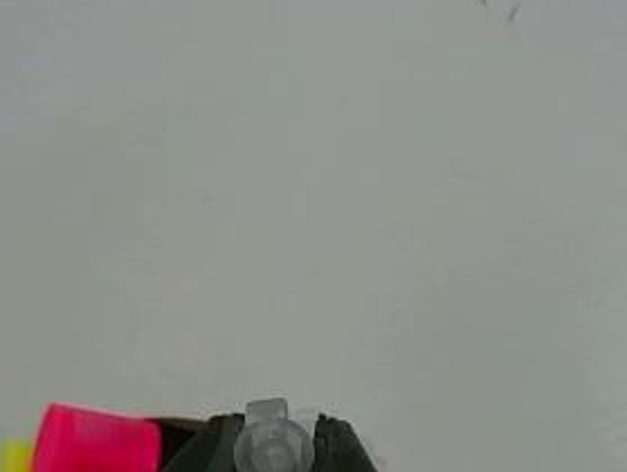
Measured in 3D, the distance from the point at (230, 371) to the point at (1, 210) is 5.4 inches.
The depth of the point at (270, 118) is 15.1 inches.
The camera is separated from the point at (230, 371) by 13.9 inches.
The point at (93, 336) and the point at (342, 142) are 5.3 inches apart.
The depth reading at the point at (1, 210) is 15.9 inches.
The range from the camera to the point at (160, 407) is 14.0 inches.
